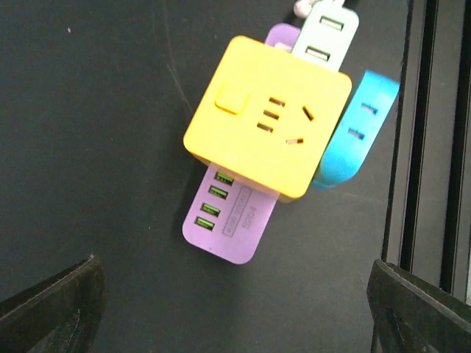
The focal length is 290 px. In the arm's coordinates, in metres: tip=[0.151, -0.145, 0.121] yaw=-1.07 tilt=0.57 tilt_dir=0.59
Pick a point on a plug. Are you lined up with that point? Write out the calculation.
Plug: pixel (360, 124)
Where the gripper would land: (246, 248)
Error right in the picture ≈ 0.052 m
Error up in the picture ≈ 0.059 m
Picture right, in the arm's axes = (cos(yaw), sin(yaw)) = (cos(-1.07), sin(-1.07)) = (0.480, -0.877)
Picture up, in the arm's axes = (-sin(yaw), cos(yaw)) = (0.877, 0.480)
Move = error right * picture right + error up * picture up = 0.052 * (0.480, -0.877) + 0.059 * (0.877, 0.480) = (0.077, -0.017) m
Goal = tip + move = (0.151, -0.145) + (0.077, -0.017) = (0.228, -0.162) m
Distance to move = sqrt(0.077^2 + (-0.017)^2) = 0.079 m
Lined up (within 0.02 m)? 0.079 >= 0.02, so no
